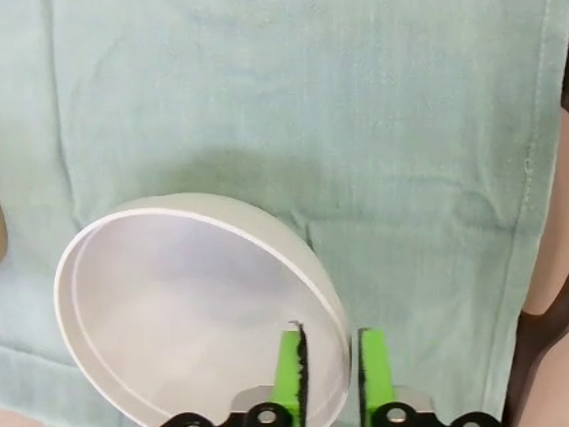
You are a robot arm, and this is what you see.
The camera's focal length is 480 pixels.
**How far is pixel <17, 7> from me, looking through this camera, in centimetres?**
18.0 centimetres

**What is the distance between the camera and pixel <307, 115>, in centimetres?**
17.4 centimetres

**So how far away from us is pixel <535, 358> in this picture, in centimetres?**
17.6 centimetres

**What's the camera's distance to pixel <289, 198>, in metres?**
0.189 metres

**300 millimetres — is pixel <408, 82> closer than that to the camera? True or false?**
true

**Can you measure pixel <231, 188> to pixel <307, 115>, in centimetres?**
4.3 centimetres

